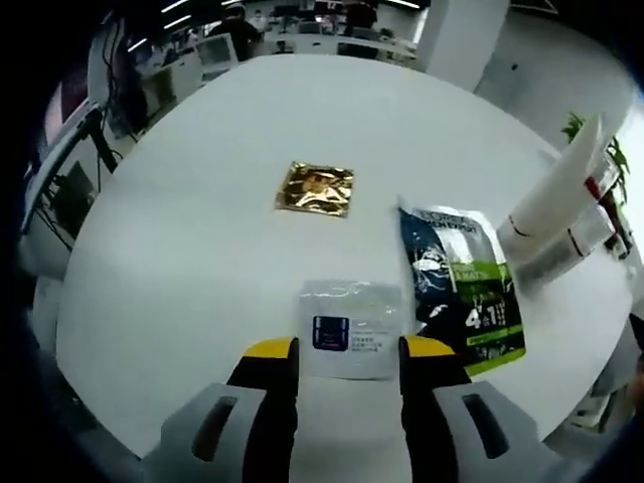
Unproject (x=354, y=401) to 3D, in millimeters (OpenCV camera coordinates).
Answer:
(7, 96, 107)

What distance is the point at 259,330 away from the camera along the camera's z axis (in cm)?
12.3

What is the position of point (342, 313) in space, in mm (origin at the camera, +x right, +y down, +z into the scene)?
(0, 43, 136)

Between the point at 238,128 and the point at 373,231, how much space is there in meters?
0.235

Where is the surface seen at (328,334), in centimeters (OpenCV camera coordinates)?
(-0.9, 5.5, 12.7)

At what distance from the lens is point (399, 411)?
4.15 inches

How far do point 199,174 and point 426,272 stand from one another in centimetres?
24.3

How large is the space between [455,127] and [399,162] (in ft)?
0.783

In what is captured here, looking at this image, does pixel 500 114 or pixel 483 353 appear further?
pixel 500 114

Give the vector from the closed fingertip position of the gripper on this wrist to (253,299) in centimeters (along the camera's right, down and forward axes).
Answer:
(-5.8, -1.5, 0.8)

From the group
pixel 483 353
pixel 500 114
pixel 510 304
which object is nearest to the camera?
pixel 483 353

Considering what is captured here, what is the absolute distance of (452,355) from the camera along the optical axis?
0.079 meters

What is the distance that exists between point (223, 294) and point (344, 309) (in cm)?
8.5

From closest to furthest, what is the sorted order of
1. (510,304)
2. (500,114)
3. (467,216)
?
(510,304) → (467,216) → (500,114)

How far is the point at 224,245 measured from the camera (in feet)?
0.489

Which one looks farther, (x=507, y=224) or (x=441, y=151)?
(x=441, y=151)

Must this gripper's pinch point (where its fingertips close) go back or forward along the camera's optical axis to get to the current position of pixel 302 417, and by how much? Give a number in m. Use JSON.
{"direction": "back", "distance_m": 0.026}

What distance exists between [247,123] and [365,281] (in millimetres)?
268

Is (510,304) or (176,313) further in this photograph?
(510,304)

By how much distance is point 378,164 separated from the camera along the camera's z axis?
0.719 feet

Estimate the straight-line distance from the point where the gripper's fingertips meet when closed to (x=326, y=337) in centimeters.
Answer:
1.0

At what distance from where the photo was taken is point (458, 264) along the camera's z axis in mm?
162

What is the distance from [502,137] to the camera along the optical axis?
0.401 m

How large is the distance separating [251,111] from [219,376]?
0.347 meters

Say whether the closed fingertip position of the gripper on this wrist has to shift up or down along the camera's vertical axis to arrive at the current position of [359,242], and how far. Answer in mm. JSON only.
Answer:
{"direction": "up", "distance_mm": 55}

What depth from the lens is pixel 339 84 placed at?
0.367 meters

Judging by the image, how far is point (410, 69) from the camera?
64.9 cm
